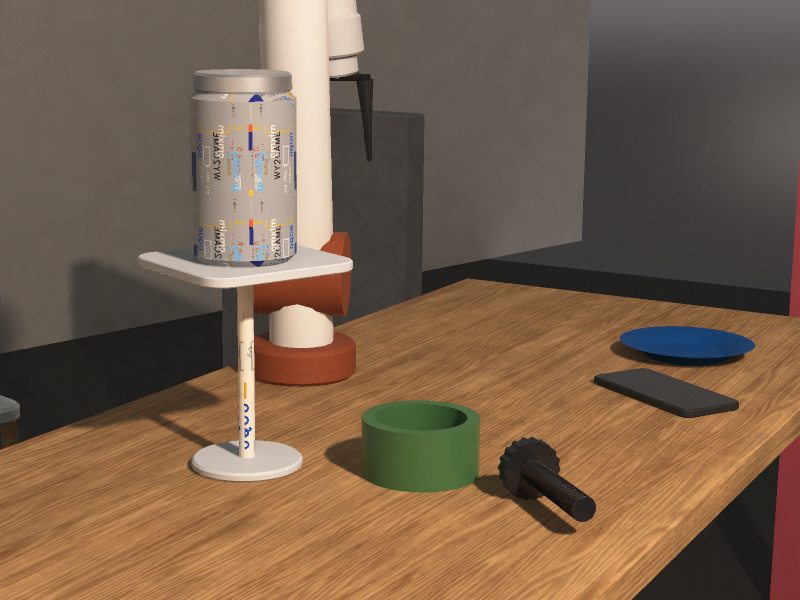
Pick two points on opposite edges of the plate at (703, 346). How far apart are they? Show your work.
Actual span ≈ 13.8 cm
Edge pixels: (621, 341), (750, 350)
Span in pixels = √((750 - 621)² + (350 - 341)²) = 129 px
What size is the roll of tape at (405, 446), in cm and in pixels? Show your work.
Actual span ≈ 9.5 cm
Edge pixels: (361, 446), (479, 446)
Span in pixels = 479 - 361 = 118 px
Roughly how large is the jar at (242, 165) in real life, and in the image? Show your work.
Actual span ≈ 15.1 cm
Edge pixels: (242, 69), (242, 266)
Span in pixels = 266 - 69 = 197 px
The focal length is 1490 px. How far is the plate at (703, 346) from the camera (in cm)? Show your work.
Depth = focal length × actual span / span in pixels = 1490 × 13.8 / 129 = 159.4 cm
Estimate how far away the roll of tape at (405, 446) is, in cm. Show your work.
Depth = focal length × actual span / span in pixels = 1490 × 9.5 / 118 = 120.0 cm
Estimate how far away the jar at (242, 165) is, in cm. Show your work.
Depth = focal length × actual span / span in pixels = 1490 × 15.1 / 197 = 114.2 cm
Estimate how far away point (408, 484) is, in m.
1.183
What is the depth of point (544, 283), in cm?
604.7
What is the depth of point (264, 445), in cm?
127.2
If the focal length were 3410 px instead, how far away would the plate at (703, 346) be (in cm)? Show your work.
Depth = focal length × actual span / span in pixels = 3410 × 13.8 / 129 = 364.8 cm
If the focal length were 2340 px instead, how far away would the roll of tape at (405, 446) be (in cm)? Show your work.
Depth = focal length × actual span / span in pixels = 2340 × 9.5 / 118 = 188.4 cm
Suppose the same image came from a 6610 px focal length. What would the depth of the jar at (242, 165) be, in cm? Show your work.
Depth = focal length × actual span / span in pixels = 6610 × 15.1 / 197 = 506.7 cm
